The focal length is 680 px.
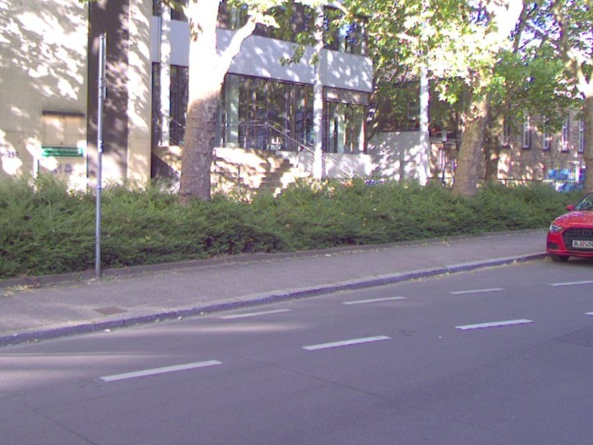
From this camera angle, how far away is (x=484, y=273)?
11795mm

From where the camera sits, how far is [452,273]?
11787 mm

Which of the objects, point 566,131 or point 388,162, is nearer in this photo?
point 388,162

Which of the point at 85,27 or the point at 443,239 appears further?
the point at 85,27

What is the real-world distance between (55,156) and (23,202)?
7974 millimetres

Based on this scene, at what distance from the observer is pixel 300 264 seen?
11.2m

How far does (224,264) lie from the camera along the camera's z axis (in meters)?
10.7

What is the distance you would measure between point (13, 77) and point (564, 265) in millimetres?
12785

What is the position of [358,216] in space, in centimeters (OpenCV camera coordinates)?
(122, -12, 1430)

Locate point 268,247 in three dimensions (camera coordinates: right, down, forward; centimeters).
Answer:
(-49, 42, 1195)

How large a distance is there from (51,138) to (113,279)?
9.32 m

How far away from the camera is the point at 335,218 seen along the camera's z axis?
13.4 m

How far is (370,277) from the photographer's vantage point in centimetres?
1047

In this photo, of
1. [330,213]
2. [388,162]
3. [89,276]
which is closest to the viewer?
[89,276]

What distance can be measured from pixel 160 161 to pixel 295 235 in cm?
909

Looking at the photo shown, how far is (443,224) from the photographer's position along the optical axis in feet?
52.1

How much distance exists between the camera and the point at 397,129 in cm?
4520

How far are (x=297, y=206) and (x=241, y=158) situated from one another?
9.25 m

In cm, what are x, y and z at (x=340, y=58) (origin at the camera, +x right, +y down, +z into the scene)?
(207, -764, 3329)

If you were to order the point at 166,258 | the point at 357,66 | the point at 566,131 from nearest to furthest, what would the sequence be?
1. the point at 166,258
2. the point at 357,66
3. the point at 566,131

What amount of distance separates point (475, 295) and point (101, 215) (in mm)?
5069

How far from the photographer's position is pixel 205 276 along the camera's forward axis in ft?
31.9

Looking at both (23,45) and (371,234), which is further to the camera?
(23,45)
